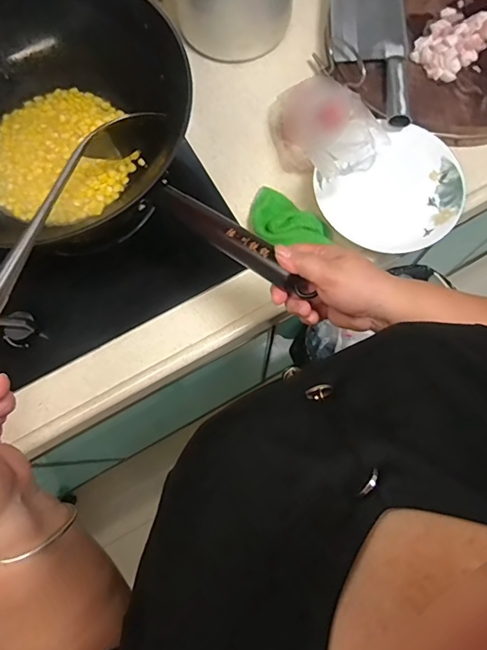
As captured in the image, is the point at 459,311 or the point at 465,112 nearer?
the point at 459,311

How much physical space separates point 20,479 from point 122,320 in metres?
0.34

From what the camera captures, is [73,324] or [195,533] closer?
[195,533]

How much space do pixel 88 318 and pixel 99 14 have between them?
378mm

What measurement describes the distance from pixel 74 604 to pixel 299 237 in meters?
0.45

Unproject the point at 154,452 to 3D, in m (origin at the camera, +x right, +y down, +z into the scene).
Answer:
(-0.264, 0.379, 1.326)

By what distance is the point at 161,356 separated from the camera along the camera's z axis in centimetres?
58.3

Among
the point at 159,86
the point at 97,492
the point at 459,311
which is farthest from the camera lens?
the point at 97,492

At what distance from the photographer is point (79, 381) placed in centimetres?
58.2

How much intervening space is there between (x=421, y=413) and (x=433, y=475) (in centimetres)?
3.6

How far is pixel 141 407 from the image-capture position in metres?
1.28

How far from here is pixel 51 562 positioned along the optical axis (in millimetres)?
301

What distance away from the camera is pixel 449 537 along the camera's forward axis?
0.683 feet

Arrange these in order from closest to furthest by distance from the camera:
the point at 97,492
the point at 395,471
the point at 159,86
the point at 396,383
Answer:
1. the point at 395,471
2. the point at 396,383
3. the point at 159,86
4. the point at 97,492

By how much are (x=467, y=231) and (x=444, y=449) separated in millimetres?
1480

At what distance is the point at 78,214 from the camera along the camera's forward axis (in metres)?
0.55

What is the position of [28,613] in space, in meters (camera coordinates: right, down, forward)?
(-0.140, 0.188, 0.292)

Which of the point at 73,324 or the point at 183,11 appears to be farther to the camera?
the point at 183,11

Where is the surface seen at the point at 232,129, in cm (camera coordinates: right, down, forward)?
(-1.6, -30.1, 68.7)

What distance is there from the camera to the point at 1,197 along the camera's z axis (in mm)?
565

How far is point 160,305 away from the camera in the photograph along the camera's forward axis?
2.075 feet

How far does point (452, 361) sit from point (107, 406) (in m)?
0.43

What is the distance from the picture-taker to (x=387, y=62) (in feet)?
2.12
